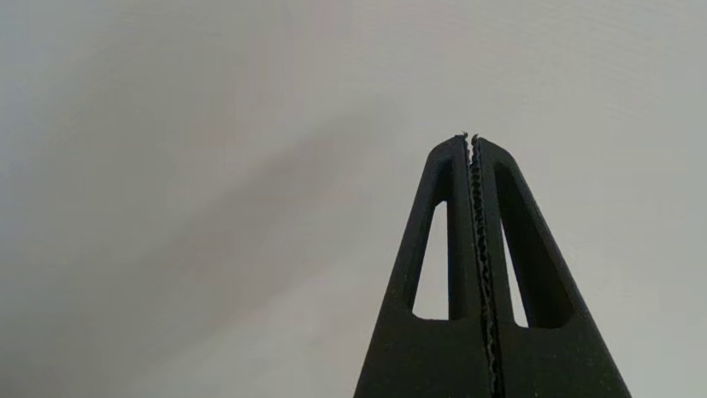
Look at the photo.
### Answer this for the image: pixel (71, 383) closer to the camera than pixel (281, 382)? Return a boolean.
False

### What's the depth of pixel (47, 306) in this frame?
40 centimeters

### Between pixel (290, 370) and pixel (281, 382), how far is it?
2 centimeters

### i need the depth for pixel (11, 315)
42 centimeters

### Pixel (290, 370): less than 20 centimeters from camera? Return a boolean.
False

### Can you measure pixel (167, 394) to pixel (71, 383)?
9 centimeters

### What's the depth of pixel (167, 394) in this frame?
47 centimeters

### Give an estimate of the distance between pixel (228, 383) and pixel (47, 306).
13 centimeters

